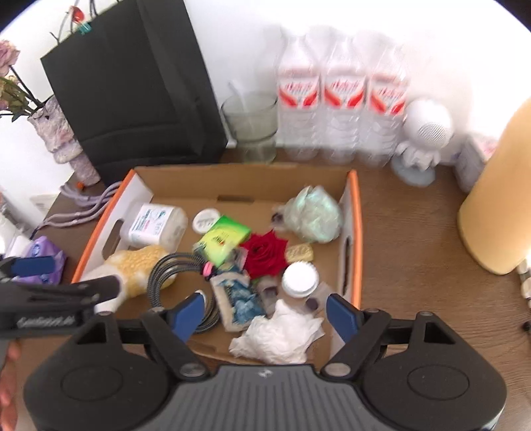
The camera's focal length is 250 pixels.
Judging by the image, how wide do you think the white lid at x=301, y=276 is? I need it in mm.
41 mm
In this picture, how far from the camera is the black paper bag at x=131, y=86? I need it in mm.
242 mm
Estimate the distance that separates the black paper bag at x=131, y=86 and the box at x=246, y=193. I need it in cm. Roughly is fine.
23 cm
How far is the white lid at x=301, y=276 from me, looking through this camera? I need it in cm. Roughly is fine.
27 cm
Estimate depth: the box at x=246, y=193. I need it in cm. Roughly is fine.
35 cm
